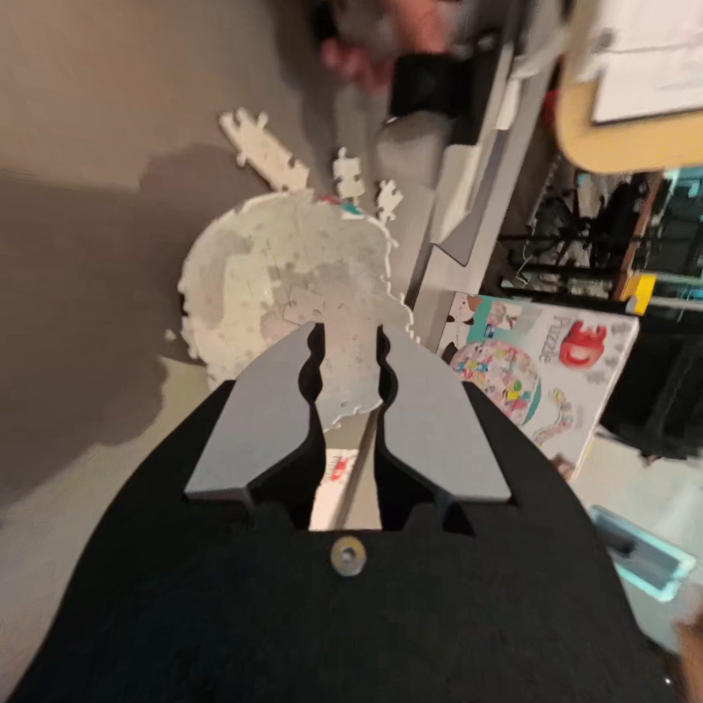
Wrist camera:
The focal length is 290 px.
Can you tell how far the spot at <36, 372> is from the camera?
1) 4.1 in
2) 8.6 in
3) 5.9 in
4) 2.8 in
3
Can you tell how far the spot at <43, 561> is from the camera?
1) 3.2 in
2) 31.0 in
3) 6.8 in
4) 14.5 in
3
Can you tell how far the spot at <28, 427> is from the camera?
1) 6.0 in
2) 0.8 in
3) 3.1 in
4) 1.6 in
1
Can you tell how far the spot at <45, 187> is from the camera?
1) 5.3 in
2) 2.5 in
1
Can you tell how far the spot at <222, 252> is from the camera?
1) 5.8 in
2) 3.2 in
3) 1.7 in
1
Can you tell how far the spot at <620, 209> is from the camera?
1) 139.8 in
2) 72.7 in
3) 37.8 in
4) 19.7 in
2
